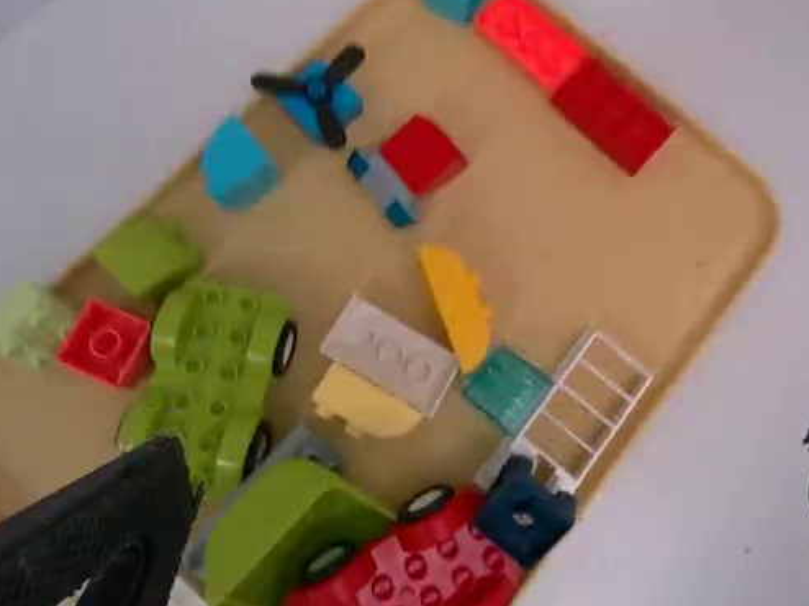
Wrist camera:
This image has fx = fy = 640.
Along the gripper's axis, how far is the wooden tray near [650, 246] ahead of the jaws?
Answer: 25.0 cm
Please say whether the wooden tray near [650, 246] lies to the right of the robot's hand.
Answer: yes
